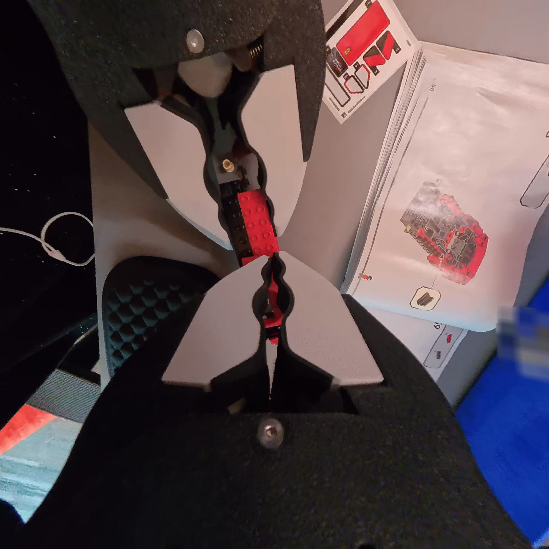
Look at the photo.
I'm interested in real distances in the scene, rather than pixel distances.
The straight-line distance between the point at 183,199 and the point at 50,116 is 0.15m.
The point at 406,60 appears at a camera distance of 0.16m.
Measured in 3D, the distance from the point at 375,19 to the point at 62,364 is 0.51m.
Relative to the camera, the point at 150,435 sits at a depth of 0.05m.
